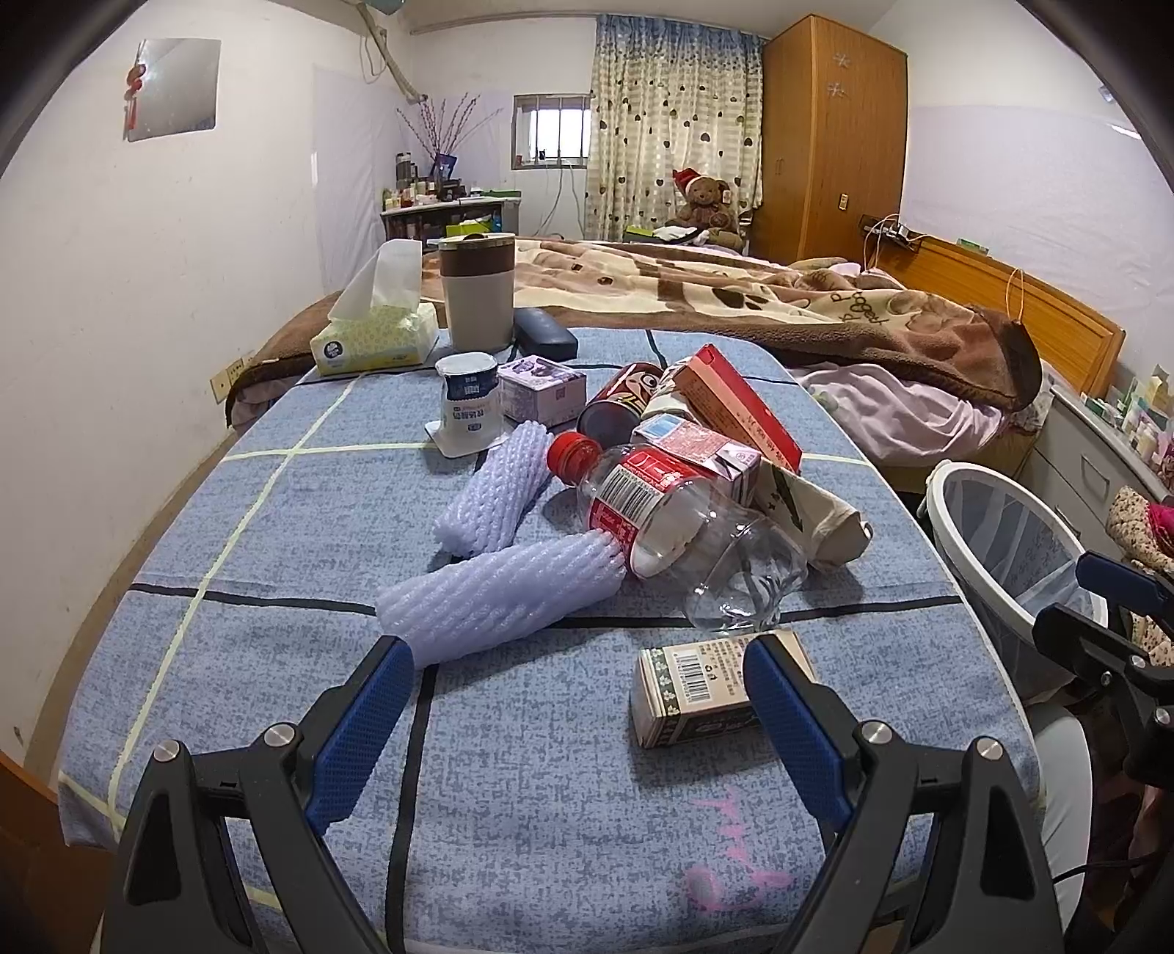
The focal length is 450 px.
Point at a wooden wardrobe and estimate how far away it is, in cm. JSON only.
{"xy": [841, 177], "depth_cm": 139.2}
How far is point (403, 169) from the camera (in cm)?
191.7
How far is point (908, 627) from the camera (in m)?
0.20
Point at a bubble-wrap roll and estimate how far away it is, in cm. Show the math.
Position in the image: (486, 601)
Edge pixels: (490, 553), (518, 638)
Size in pixels = √((518 - 490)² + (638 - 553)²) = 89 px
Physical size ≈ 3.9 cm
Distance = focal length × physical size / size in pixels = 450 × 3.9 / 89 = 19.7 cm
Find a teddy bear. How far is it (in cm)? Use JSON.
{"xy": [706, 194], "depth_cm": 205.8}
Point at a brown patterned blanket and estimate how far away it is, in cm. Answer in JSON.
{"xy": [805, 312], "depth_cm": 90.8}
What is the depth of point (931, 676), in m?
0.18
